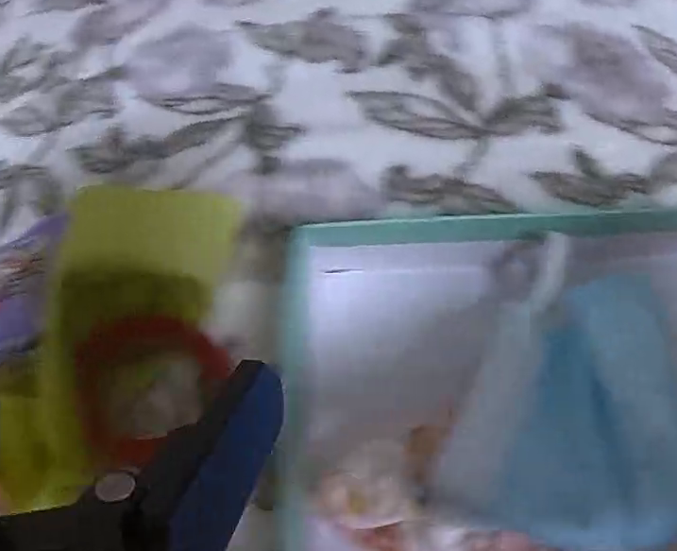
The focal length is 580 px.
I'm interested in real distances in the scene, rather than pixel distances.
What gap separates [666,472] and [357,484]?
0.087 metres

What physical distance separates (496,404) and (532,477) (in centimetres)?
2.7

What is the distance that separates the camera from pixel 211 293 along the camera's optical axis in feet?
0.693

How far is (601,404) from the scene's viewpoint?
0.144m

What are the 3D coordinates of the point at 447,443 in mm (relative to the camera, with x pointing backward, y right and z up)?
(-144, 26, -44)

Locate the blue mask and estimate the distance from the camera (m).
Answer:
(580, 433), 0.137 m

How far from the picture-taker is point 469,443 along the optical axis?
0.467ft

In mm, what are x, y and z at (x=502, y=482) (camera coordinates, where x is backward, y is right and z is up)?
(-130, 37, -51)

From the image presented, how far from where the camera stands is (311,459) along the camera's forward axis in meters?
0.186

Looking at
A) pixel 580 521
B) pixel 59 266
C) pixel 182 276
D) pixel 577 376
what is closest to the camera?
pixel 580 521

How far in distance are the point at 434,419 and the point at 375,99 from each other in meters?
0.151

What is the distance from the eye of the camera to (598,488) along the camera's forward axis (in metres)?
0.122

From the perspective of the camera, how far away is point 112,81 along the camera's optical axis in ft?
0.947

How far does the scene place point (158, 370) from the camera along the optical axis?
214 mm

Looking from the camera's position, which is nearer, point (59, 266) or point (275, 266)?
point (59, 266)

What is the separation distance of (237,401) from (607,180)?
0.186 meters

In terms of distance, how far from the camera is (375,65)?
26.8cm

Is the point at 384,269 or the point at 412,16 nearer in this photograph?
the point at 384,269
